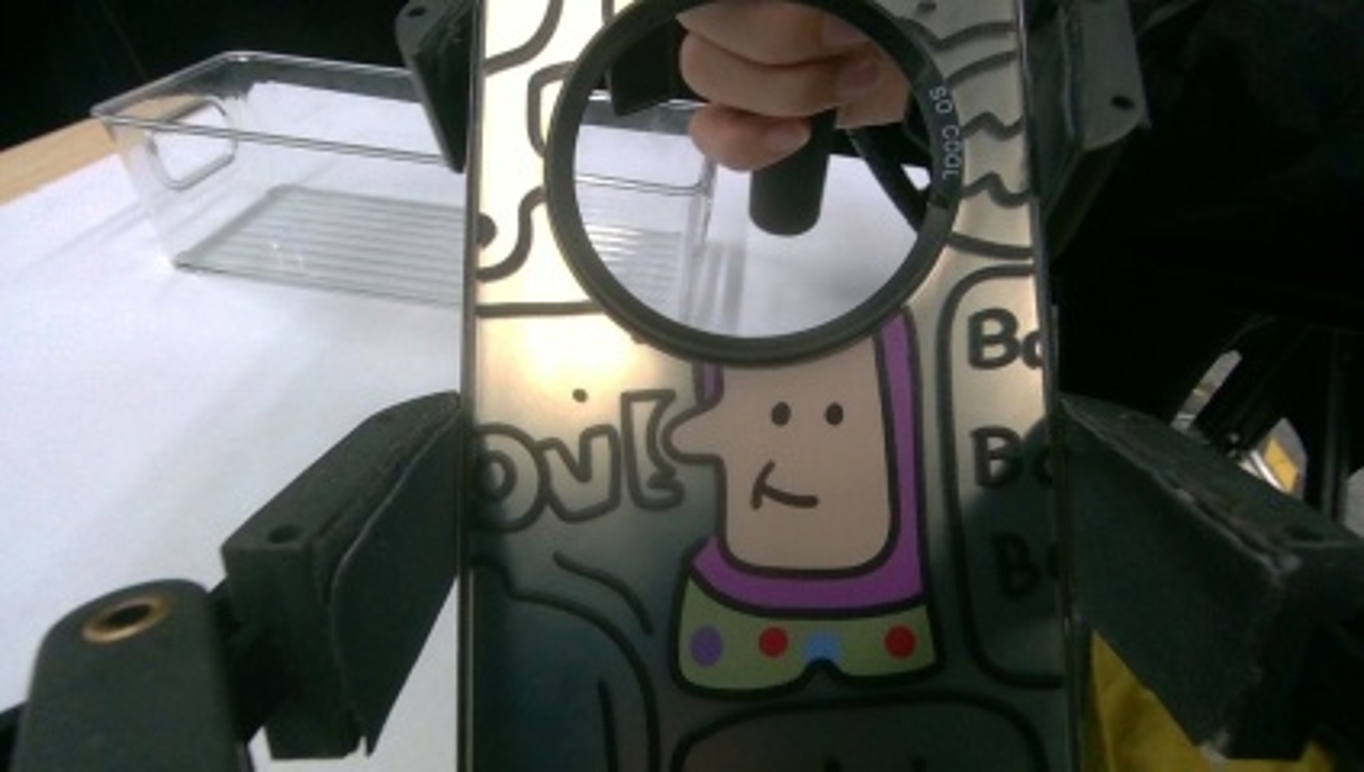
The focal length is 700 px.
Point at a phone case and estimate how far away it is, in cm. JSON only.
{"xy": [764, 577], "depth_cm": 8.2}
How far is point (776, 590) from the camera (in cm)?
8.2
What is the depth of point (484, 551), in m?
0.08
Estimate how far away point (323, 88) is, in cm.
35.7
